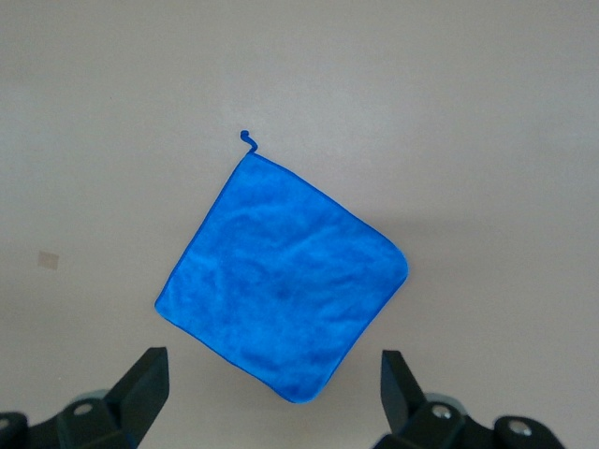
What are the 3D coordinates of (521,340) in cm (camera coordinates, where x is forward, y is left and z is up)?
(53.7, -32.9, -17.1)

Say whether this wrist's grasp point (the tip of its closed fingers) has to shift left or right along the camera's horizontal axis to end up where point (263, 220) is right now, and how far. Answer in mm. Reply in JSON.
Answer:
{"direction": "left", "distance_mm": 44}

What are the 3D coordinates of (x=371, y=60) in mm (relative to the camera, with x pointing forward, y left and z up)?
(491, -94, 226)

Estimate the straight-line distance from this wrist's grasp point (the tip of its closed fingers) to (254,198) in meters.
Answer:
0.371

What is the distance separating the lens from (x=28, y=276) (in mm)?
546

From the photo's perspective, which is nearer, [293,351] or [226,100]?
[226,100]

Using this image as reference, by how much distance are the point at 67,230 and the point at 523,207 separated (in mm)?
665

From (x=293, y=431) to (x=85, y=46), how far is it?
64.6cm

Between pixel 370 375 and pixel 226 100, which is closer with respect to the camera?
pixel 226 100

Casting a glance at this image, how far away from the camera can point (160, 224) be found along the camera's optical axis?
0.530 metres

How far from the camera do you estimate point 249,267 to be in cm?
52.9

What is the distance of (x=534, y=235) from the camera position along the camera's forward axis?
516 millimetres

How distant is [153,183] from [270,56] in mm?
245

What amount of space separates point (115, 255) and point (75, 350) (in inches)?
6.64

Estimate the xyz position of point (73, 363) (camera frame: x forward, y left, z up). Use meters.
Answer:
(0.562, 0.358, -0.216)

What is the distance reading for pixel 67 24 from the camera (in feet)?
1.625

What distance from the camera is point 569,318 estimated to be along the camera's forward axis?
0.531 m

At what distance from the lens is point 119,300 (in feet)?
1.795

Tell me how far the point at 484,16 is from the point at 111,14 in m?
0.505

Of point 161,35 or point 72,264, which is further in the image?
point 72,264

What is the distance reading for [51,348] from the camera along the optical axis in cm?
56.0

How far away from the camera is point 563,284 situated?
20.64 inches

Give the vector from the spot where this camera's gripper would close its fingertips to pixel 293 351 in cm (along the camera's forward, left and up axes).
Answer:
(38.0, 0.2, -12.9)

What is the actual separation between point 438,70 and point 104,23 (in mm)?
463

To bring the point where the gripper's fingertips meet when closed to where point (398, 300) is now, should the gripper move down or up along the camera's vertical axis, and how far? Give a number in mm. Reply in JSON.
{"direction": "down", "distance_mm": 51}
